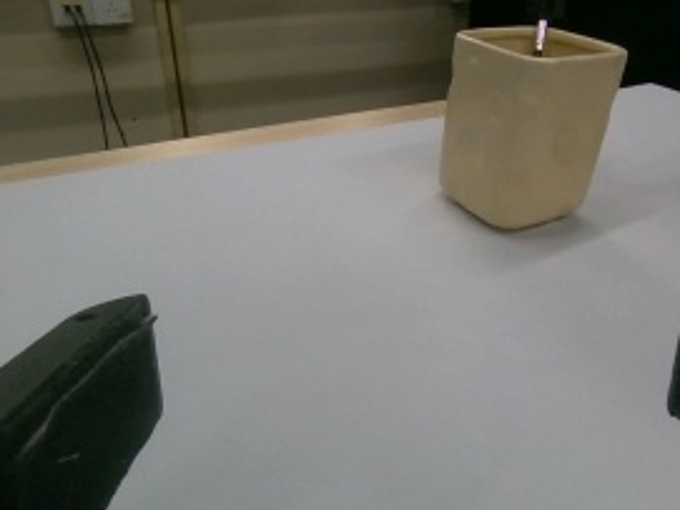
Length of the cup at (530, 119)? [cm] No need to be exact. 15
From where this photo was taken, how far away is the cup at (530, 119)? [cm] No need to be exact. 30
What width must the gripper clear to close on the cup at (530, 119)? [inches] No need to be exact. 4
